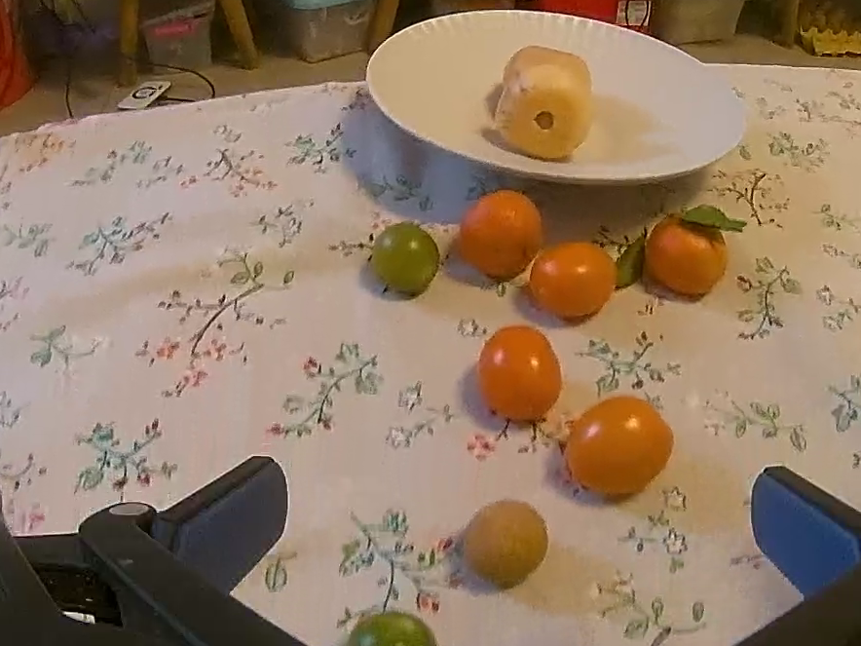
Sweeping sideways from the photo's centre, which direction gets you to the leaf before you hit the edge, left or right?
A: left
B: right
B: right

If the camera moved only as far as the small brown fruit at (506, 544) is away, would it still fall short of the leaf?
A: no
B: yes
B: yes

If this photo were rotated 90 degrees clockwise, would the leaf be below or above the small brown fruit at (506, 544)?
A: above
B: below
B: below

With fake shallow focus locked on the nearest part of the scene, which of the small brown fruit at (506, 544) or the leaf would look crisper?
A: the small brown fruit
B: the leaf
A: the small brown fruit

